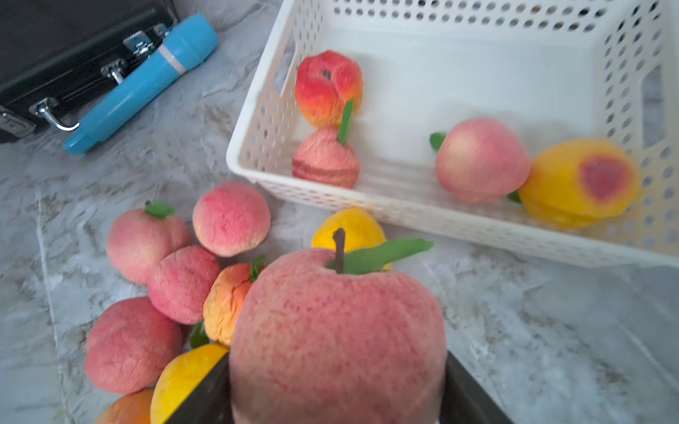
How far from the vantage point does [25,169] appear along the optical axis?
36.7 cm

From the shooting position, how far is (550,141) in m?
0.278

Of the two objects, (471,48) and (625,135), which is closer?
(625,135)

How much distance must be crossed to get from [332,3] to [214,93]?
0.599 ft

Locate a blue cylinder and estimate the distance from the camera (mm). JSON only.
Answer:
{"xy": [142, 81], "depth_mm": 341}

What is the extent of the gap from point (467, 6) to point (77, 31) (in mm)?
463

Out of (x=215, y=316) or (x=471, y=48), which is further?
(x=471, y=48)

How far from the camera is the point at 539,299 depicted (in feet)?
0.799

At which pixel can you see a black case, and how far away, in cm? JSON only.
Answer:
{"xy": [38, 39], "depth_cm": 33.9}

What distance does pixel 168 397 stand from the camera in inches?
7.75

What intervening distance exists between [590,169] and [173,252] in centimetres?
34.4

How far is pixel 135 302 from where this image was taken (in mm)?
241

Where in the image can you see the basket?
(460, 231)

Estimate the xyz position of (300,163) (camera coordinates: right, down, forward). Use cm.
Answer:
(-3.7, -4.3, 25.7)

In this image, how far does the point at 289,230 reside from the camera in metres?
0.292

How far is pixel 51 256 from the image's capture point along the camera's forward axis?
323mm

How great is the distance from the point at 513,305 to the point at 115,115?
0.487 meters

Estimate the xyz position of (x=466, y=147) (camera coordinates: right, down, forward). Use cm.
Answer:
(10.4, -4.9, 22.5)

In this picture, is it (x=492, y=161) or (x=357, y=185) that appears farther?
(x=357, y=185)

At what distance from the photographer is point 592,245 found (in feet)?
0.578
